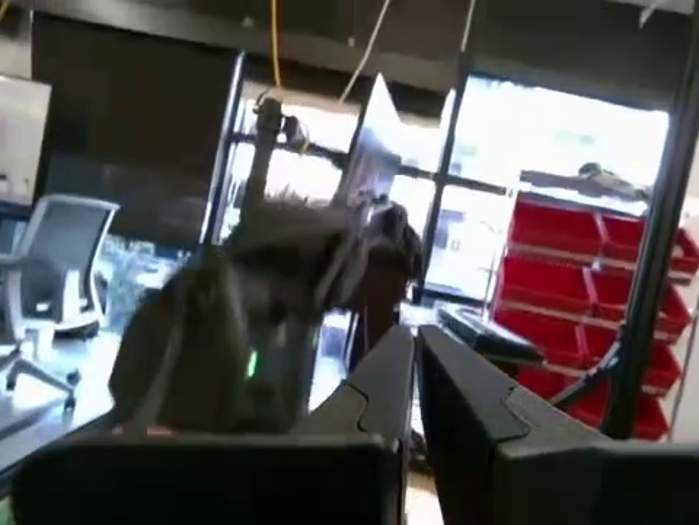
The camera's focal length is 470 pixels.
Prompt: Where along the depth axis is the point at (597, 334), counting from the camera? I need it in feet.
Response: 8.9

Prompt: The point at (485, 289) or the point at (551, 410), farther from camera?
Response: point at (485, 289)

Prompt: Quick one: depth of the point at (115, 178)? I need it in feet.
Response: 11.1

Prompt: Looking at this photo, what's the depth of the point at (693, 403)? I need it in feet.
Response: 8.6

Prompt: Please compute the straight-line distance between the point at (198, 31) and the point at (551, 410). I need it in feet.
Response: 12.2

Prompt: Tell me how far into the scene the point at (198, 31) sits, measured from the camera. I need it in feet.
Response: 10.7

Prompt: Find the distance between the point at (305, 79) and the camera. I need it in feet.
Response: 10.6

